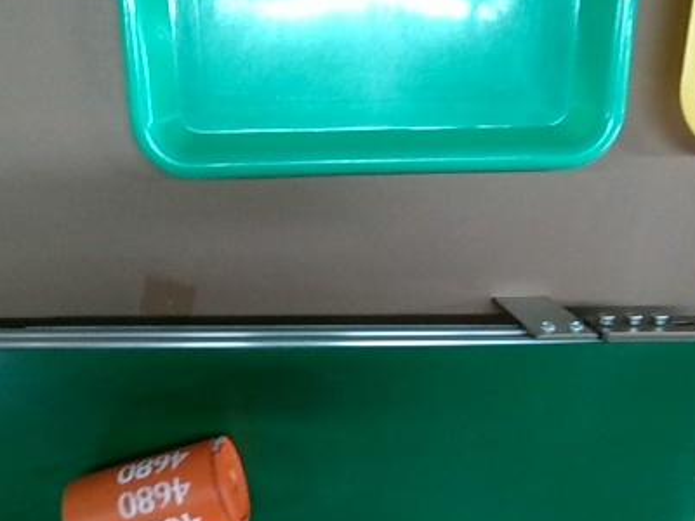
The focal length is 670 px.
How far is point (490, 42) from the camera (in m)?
0.35
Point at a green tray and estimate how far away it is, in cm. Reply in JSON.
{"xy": [306, 35], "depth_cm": 34.8}
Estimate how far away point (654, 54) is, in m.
0.36
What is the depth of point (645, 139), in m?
0.37
